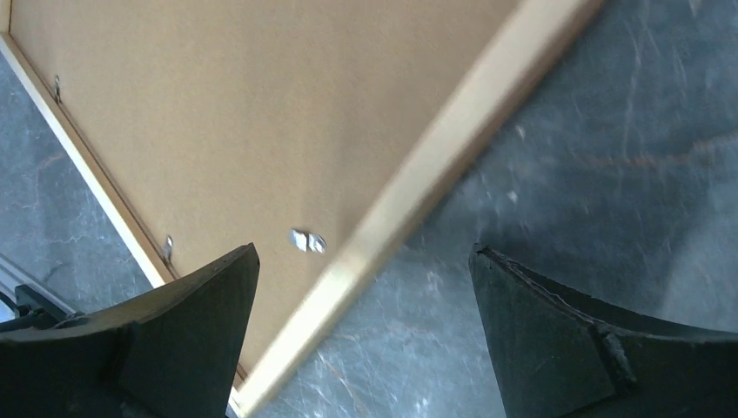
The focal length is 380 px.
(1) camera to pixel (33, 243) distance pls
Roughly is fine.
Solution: 44 centimetres
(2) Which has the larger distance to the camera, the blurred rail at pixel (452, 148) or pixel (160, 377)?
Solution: the blurred rail at pixel (452, 148)
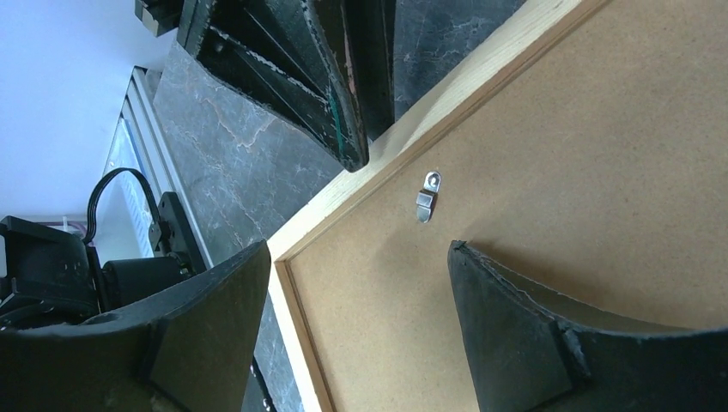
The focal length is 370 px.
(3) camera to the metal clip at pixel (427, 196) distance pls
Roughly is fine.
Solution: 16 centimetres
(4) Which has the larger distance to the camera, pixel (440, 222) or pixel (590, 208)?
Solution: pixel (440, 222)
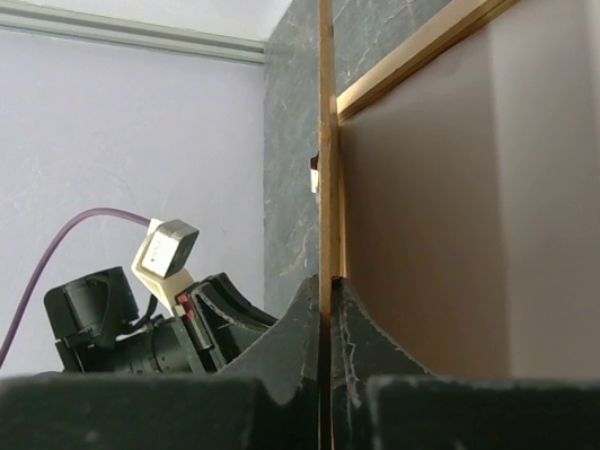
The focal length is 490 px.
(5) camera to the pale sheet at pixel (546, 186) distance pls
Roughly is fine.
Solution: 21 centimetres
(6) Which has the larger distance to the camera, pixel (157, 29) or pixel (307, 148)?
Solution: pixel (157, 29)
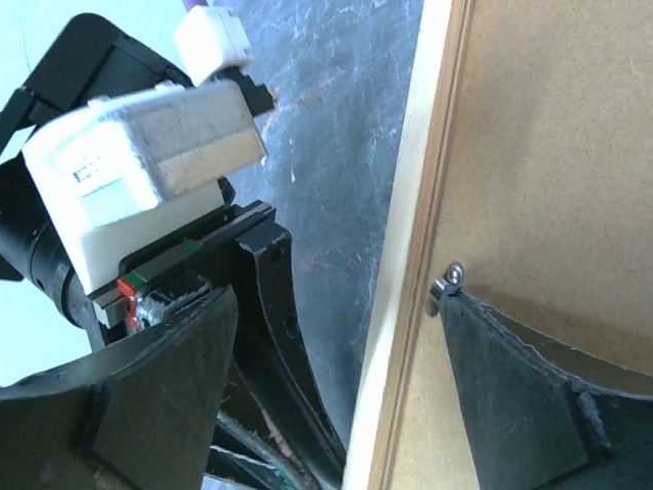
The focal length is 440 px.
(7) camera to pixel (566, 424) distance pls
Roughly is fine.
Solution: 7 centimetres
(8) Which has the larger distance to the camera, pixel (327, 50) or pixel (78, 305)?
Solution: pixel (327, 50)
